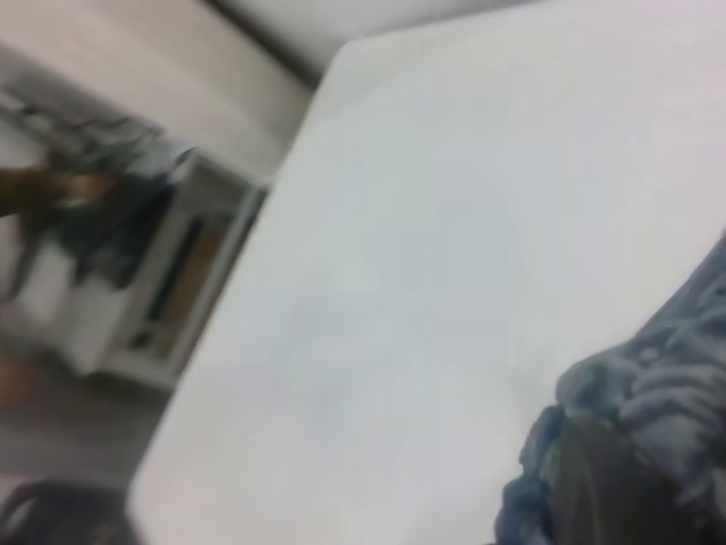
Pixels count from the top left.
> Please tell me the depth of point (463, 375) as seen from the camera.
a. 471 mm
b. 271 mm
a
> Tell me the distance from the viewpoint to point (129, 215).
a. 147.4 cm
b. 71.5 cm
a
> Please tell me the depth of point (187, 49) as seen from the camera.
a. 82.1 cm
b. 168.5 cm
a
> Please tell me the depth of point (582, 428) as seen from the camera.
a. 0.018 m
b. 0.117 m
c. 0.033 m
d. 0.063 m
b
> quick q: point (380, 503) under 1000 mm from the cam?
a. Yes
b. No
a
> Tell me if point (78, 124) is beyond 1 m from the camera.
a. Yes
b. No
a
